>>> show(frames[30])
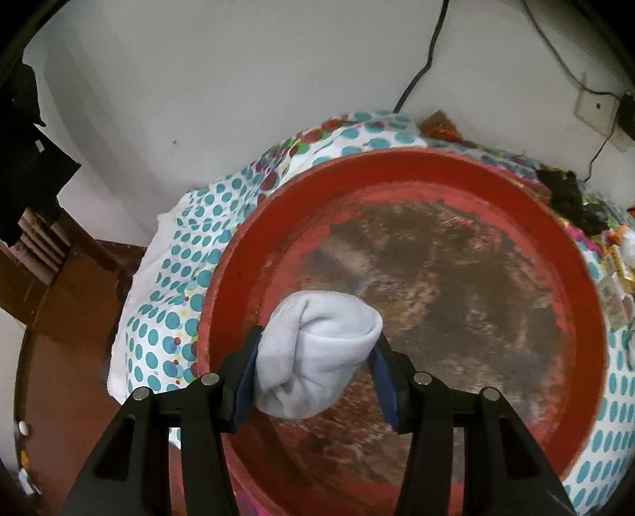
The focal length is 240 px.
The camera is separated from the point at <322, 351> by 9.0 cm.
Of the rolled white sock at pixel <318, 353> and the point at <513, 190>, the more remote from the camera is the point at <513, 190>.
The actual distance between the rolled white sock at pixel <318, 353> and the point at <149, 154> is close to 62.9 cm.
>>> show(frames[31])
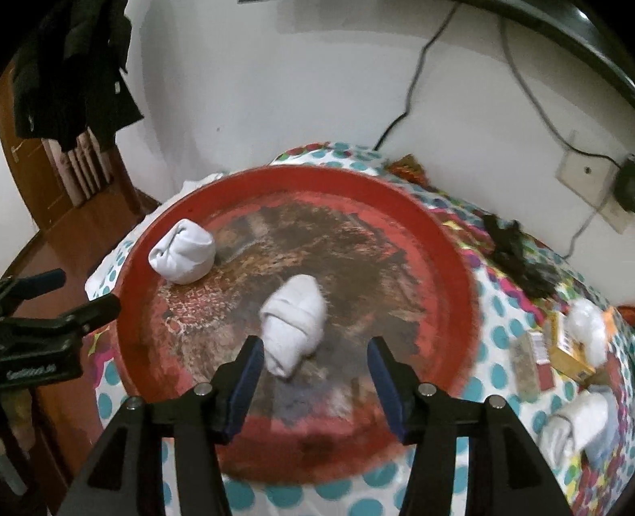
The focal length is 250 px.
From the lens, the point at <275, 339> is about 15.2 cm away.
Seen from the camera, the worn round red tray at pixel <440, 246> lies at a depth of 23.1 cm.
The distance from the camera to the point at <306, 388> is 15.9 cm.
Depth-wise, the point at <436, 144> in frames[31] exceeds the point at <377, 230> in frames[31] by 4.5 cm.
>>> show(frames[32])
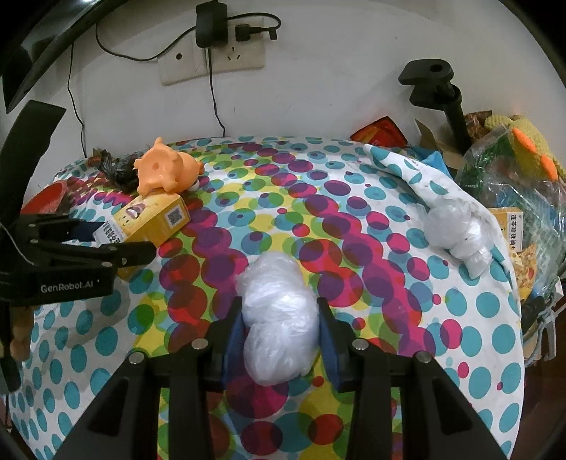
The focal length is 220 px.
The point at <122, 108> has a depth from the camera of 27.0 cm.
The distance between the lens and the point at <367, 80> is 27.6 cm.
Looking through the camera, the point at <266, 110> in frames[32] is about 32.0 cm away.
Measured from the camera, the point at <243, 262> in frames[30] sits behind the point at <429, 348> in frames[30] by 2.7 cm.
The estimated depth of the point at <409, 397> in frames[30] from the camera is 6.9 cm.
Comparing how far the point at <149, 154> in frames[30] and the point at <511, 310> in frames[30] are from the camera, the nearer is the point at <511, 310> in frames[30].
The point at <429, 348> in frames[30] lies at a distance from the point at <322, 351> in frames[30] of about 9.8 cm.
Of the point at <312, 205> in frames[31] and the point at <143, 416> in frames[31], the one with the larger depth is the point at <312, 205> in frames[31].
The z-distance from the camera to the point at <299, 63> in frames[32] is 25.8 cm.
